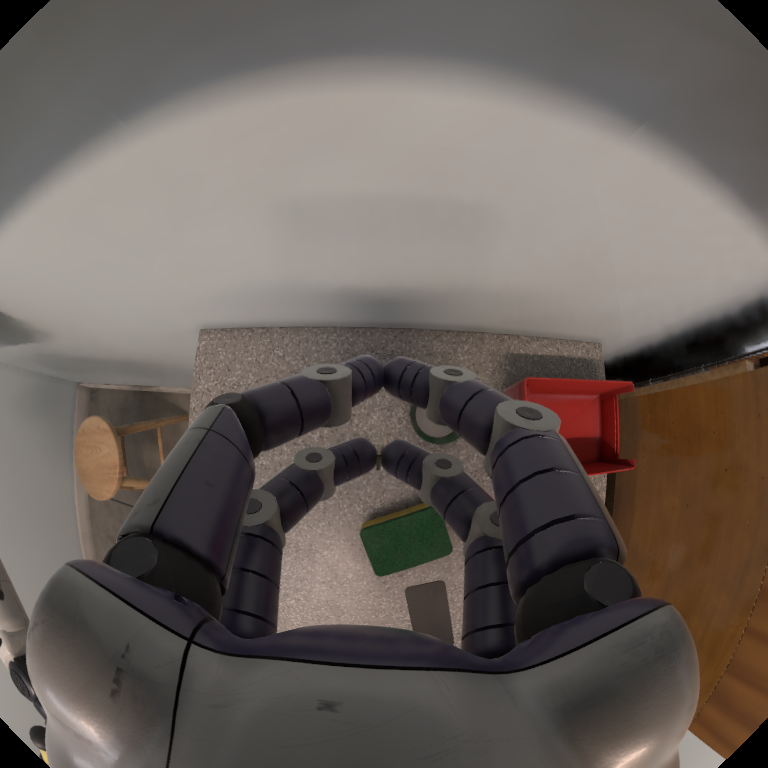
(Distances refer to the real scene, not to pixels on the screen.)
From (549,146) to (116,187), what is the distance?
0.25m

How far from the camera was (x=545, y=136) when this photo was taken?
98 millimetres

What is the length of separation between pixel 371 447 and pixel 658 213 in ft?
0.84

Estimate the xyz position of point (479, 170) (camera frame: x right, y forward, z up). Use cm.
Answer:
(5.1, 13.0, 11.3)

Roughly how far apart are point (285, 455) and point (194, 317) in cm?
21.8

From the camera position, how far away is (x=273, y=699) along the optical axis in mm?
20

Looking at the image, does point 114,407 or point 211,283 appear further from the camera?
point 114,407

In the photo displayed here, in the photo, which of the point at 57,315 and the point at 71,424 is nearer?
the point at 57,315

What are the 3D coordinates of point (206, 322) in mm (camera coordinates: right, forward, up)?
(-242, 365, 84)

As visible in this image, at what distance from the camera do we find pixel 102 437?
695 millimetres

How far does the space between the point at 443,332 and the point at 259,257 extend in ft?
0.80

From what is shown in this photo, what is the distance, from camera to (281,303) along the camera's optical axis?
0.32 meters

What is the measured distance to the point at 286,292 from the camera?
28.9 centimetres

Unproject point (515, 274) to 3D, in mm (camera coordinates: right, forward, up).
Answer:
(114, 237, 95)

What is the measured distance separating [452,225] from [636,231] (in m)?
0.14

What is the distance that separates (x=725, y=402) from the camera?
19.0 centimetres

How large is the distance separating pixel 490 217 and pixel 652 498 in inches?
17.07

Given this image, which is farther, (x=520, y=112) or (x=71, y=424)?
(x=71, y=424)

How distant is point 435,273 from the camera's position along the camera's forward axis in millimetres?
248

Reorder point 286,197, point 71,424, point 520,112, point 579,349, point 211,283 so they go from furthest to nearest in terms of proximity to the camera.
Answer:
point 71,424 → point 579,349 → point 211,283 → point 286,197 → point 520,112

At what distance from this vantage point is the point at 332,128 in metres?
0.11

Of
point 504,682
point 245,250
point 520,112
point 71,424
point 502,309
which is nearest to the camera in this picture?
point 504,682

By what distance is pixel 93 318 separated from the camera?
0.31 m
